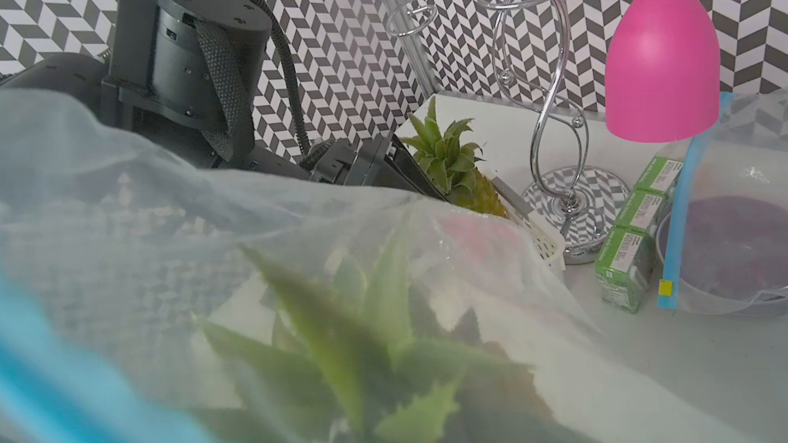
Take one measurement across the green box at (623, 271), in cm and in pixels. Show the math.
Real size ~ 7.3 cm
Endpoints: (610, 303), (640, 231)
Size in pixels = sqrt((640 - 610)**2 + (303 - 231)**2) = 78 px
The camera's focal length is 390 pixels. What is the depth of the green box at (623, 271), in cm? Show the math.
Depth = focal length * real size / size in pixels = 390 * 7.3 / 78 = 36.5 cm
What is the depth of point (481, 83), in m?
0.79
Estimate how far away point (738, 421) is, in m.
0.29
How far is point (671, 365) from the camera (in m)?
0.34
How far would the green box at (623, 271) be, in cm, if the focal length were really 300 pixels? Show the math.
Depth = focal length * real size / size in pixels = 300 * 7.3 / 78 = 28.1 cm
